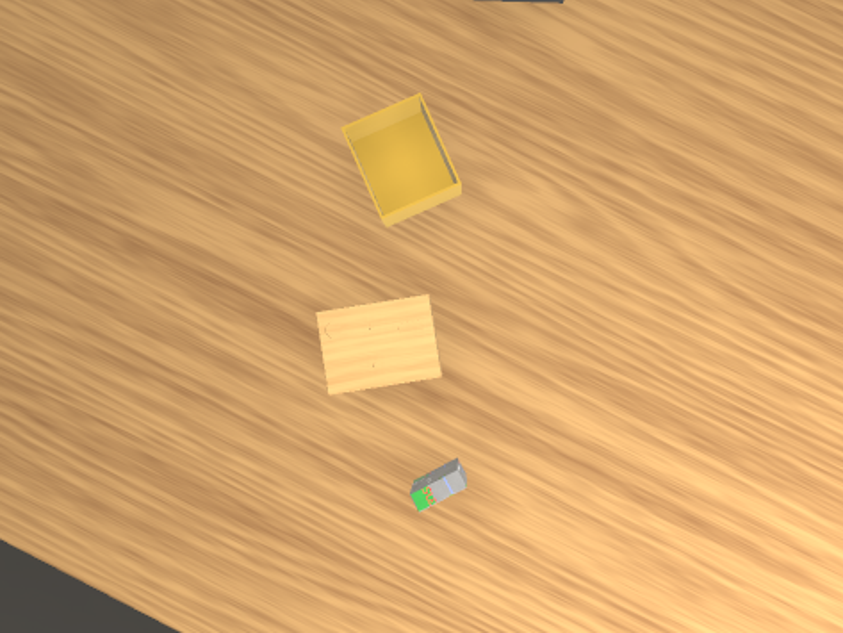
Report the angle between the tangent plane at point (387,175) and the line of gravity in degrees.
90°

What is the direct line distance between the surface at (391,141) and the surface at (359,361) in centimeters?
21.5 centimetres

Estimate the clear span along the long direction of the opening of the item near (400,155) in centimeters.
8.5 centimetres

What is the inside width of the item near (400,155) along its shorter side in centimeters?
7.3 centimetres

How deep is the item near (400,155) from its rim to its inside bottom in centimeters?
5.2 centimetres

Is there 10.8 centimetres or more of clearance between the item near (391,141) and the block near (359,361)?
No

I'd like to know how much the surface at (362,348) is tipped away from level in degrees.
0°

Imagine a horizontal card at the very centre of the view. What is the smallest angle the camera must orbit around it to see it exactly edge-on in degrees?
87°

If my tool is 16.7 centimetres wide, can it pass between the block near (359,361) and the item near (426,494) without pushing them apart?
No

